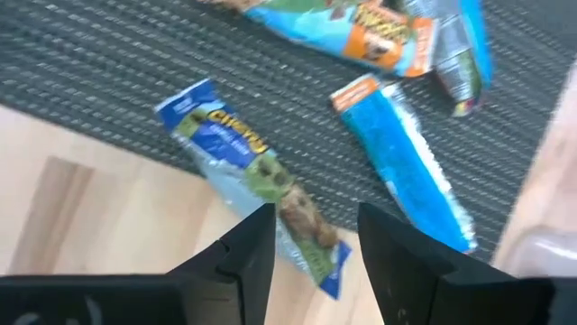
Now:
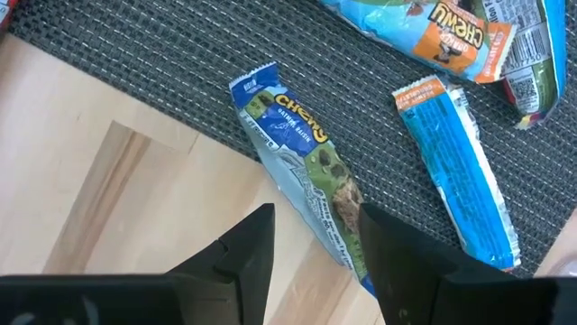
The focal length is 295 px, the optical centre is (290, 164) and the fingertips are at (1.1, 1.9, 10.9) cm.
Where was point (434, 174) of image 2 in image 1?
[382, 170]
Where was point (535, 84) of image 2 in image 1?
[462, 73]
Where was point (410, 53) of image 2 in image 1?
[341, 55]
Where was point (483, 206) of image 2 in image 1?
[432, 194]
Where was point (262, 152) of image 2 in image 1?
[206, 169]
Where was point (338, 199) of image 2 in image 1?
[284, 207]
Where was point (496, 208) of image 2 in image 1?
[443, 196]
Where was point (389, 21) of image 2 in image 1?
[317, 26]
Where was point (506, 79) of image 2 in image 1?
[435, 71]
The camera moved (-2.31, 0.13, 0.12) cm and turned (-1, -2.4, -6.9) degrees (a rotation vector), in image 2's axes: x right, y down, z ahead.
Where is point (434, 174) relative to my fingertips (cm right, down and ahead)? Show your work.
Same point in image 1: (382, 170)
Lens distortion: small
Without the rotation = (382, 170) rotated by (1, 2.4, 6.9) degrees = (395, 177)
Disparity in x = 395 - 434 = -39 px
Pixels from centre = 395 - 290 = 105 px
Depth = (focal length * move right - pixels from centre * move ahead) / disparity = (295 * (-2.31) - 105 * 0.12) / (-39) = (-681.45 - 12.6) / (-39) = -694.05 / (-39) = 17.8 cm
Right of the camera = (x - centre x) * depth / focal length = (434 - 290) * 17.8 / 295 = 8.7 cm
Down from the camera = (y - centre y) * depth / focal length = (174 - 164) * 17.8 / 295 = 0.6 cm
From the fingertips = (right, down, depth) - fingertips = (8.7, 0.6, 17.8) - (1.1, 1.9, 10.9) = (7.6, -1.3, 6.9) cm
Is that point where the fingertips would close? no
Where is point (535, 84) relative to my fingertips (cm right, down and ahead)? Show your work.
Same point in image 1: (462, 73)
Lens distortion: small
Without the rotation = (462, 73) rotated by (1, 2.4, 6.9) degrees = (490, 88)
Disparity in x = 490 - 535 = -45 px
Pixels from centre = 490 - 290 = 200 px
Depth = (focal length * move right - pixels from centre * move ahead) / disparity = (295 * (-2.31) - 200 * 0.12) / (-45) = (-681.45 - 24) / (-45) = -705.45 / (-45) = 15.7 cm
Right of the camera: about 13.2 cm
Down from the camera: about -4.3 cm
From the fingertips = (right, down, depth) - fingertips = (13.2, -4.3, 15.7) - (1.1, 1.9, 10.9) = (12.1, -6.2, 4.8) cm
Is that point where the fingertips would close? no
